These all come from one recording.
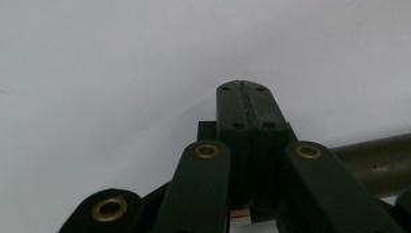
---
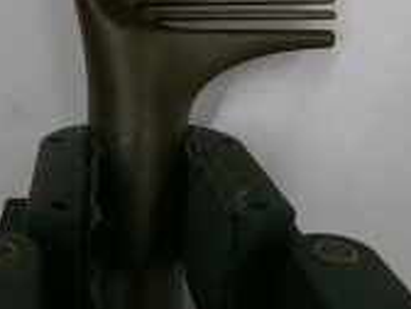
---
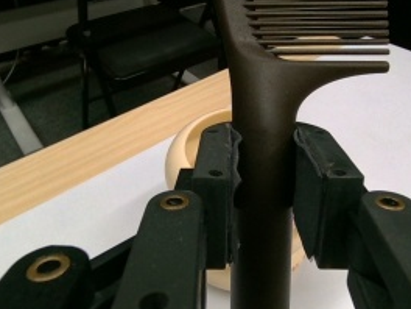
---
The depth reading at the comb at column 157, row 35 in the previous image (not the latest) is 8.8 centimetres.
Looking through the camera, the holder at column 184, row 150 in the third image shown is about 20.8 centimetres away.
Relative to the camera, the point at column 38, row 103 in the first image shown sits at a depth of 13.7 centimetres.
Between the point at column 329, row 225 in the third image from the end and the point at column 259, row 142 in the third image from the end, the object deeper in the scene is the point at column 259, row 142 in the third image from the end.
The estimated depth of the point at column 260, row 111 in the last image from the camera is 9.6 centimetres.
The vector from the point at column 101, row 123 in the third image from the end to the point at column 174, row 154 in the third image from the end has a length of 3.6 centimetres.
